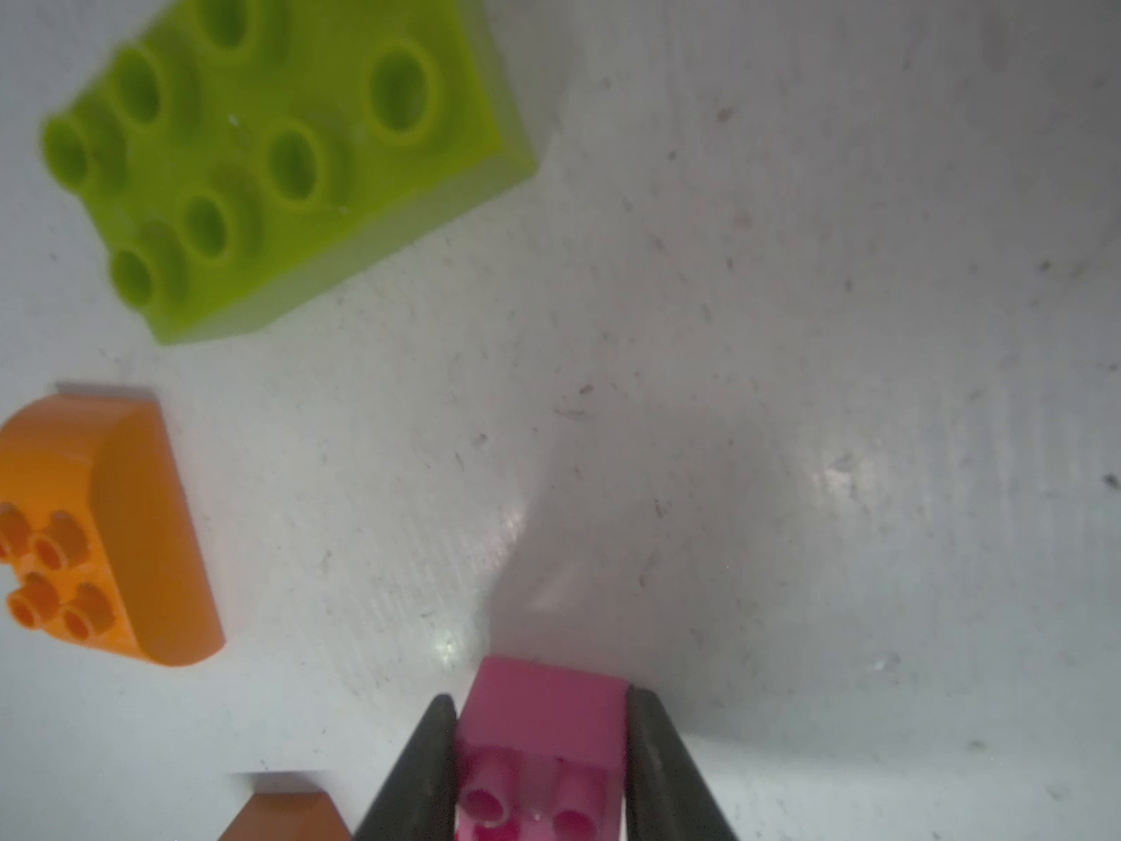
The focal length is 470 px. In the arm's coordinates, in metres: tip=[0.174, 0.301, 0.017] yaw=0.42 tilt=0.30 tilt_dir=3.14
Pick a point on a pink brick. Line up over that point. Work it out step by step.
Pink brick: at (538, 736)
Where the gripper would land: (537, 709)
Gap right in the image ≈ 0.003 m
Gap up in the image ≈ 0.009 m (measured parallel to the ground, though from here the point appears below the landing spot)
Image right, in the arm's axes = (cos(yaw), sin(yaw)) = (cos(0.42), sin(0.42)) = (0.913, 0.408)
Image up, in the arm's axes = (-sin(yaw), cos(yaw)) = (-0.408, 0.913)
Move = gap right × image right + gap up × image up = 0.003 × (0.913, 0.408) + 0.009 × (-0.408, 0.913) = (-0.001, 0.009) m
Goal = tip + move = (0.174, 0.301) + (-0.001, 0.009) = (0.173, 0.310) m
Distance to move = √((-0.001)² + 0.009²) = 0.009 m
Lined up before the move (within 0.02 m)? 0.009 < 0.02, so yes
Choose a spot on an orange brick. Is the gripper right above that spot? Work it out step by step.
Orange brick: at (101, 531)
Where the gripper would land: (537, 709)
Gap right in the image ≈ -0.087 m
Gap up in the image ≈ 0.031 m
Image right, in the arm's axes = (cos(yaw), sin(yaw)) = (cos(0.42), sin(0.42)) = (0.913, 0.408)
Image up, in the arm's axes = (-sin(yaw), cos(yaw)) = (-0.408, 0.913)
Move = gap right × image right + gap up × image up = -0.087 × (0.913, 0.408) + 0.031 × (-0.408, 0.913) = (-0.092, -0.007) m
Goal = tip + move = (0.174, 0.301) + (-0.092, -0.007) = (0.082, 0.294) m
Distance to move = √((-0.092)² + (-0.007)²) = 0.092 m
Lined up (within 0.02 m)? 0.092 ≥ 0.02, so no
